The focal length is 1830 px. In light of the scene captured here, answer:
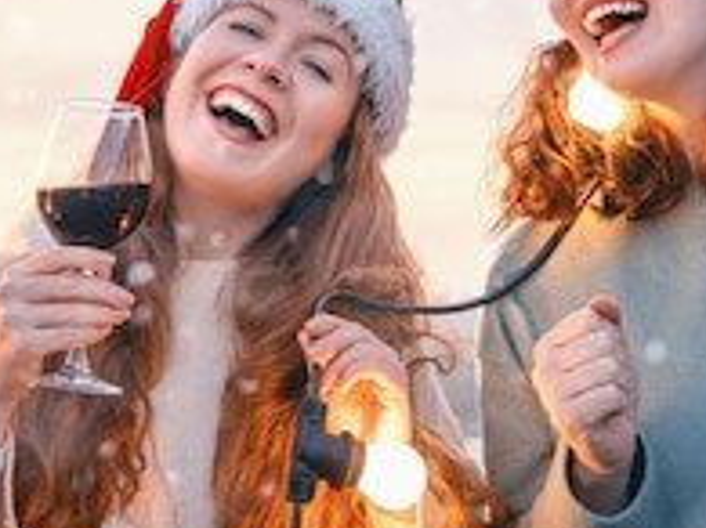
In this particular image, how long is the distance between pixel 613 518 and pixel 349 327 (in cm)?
33

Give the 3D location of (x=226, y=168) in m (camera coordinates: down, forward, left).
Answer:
(-0.11, 2.20, 0.15)

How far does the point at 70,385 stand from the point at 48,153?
263 mm

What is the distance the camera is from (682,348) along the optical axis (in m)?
2.17

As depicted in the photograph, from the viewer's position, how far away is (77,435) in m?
2.16

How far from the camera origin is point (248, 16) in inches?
90.3

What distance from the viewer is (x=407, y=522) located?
2.05 metres

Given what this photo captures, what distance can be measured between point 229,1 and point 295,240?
32 cm

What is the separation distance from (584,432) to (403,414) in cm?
21

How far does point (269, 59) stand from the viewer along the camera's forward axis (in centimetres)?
225

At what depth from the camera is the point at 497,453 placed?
2226 millimetres

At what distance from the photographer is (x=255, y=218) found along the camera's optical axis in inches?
92.9

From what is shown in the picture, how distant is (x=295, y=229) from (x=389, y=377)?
0.40 metres

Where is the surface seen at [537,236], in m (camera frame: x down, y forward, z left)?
(-0.04, 2.35, -0.23)

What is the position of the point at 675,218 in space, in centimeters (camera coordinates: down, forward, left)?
(-6, 225, -37)

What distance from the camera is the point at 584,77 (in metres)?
2.28

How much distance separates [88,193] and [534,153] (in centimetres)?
66

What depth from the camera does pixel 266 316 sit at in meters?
2.25
